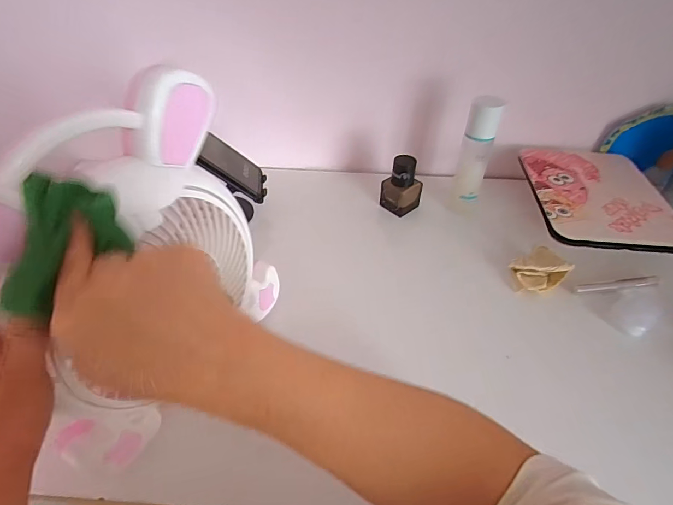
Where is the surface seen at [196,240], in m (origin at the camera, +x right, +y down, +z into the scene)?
(-0.132, -0.012, 0.381)

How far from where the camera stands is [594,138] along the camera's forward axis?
2.148 feet

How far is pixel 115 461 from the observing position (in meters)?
0.335

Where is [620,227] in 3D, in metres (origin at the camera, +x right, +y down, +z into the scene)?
(0.358, -0.031, 0.509)

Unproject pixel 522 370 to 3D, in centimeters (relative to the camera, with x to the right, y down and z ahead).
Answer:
(32.3, 20.5, 70.2)

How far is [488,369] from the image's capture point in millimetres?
751

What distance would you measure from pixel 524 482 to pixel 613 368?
0.417 meters

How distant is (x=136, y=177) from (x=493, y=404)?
737 mm

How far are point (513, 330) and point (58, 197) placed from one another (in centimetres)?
67.1

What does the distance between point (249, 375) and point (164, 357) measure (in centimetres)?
4.6

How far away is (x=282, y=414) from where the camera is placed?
22.4 cm

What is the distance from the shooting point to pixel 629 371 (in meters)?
0.527

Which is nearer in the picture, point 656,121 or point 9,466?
point 9,466

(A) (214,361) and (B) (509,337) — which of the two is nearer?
(A) (214,361)

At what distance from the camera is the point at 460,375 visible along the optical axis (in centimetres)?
78.5

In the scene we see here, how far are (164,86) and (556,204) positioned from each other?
49.5cm

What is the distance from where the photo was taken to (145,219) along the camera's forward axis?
0.287 m

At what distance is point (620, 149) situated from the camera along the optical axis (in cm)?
73.3

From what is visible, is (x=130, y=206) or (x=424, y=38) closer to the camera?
(x=130, y=206)

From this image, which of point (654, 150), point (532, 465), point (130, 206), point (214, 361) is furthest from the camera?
point (654, 150)

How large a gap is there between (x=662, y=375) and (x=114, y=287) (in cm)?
58.1

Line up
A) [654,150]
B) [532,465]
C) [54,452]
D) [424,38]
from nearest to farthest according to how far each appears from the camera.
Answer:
[532,465], [54,452], [424,38], [654,150]

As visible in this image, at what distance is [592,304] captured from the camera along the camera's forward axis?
0.508 metres
